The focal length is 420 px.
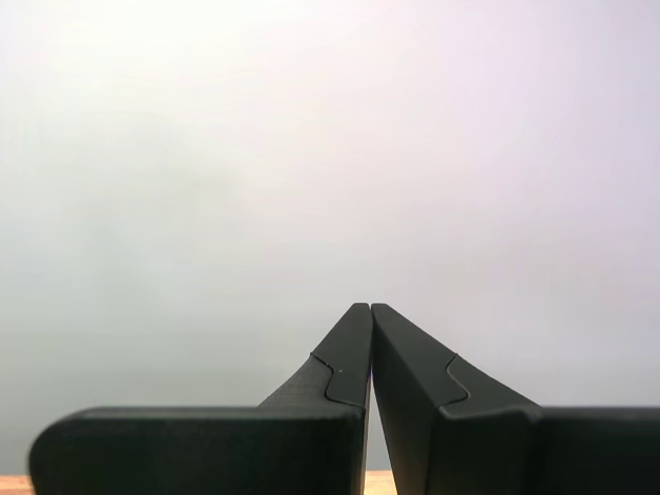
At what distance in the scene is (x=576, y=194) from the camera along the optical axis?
33.53 inches

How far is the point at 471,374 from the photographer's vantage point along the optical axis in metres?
0.066

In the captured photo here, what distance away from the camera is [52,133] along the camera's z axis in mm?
832

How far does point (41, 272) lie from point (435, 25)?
0.967 metres

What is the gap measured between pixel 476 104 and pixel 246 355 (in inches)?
29.03

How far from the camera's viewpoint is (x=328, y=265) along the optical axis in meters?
0.905

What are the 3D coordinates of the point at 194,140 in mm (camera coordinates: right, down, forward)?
(-270, -215, 833)

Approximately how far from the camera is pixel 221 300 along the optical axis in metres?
0.930

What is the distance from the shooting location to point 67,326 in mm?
946

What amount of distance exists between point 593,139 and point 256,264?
2.427 ft

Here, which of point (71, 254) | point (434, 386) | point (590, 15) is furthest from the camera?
point (71, 254)

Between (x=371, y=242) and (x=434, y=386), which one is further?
(x=371, y=242)

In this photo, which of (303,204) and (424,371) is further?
(303,204)

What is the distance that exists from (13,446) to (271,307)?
2.438ft

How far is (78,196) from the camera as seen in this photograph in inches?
34.07

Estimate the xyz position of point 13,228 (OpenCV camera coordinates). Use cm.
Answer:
(-67.3, -4.0, 88.5)

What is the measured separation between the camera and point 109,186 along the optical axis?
2.820 ft

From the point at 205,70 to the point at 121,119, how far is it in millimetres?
195

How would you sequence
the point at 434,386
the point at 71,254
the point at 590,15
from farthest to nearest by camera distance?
the point at 71,254, the point at 590,15, the point at 434,386

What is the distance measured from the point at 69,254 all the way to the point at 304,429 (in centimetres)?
103.2

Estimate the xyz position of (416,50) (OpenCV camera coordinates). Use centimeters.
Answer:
(16.5, -37.5, 78.3)

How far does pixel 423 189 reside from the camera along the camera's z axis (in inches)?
33.70
